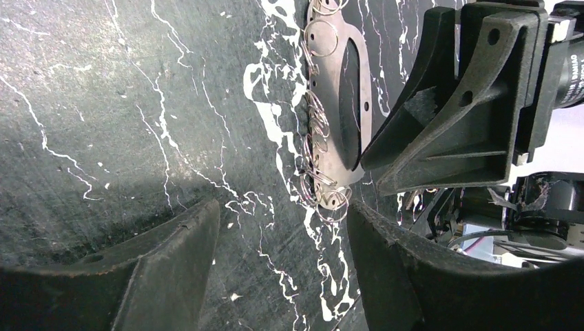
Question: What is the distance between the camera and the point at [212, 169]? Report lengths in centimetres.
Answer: Close to 15.5 cm.

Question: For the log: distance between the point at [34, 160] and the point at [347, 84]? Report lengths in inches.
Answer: Approximately 7.8 in.

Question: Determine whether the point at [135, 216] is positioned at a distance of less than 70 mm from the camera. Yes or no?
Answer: no

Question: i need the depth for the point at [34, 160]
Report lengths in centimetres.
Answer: Its depth is about 10.4 cm.

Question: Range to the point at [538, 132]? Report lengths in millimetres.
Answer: 176 mm.

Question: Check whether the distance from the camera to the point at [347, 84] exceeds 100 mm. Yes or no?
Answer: yes

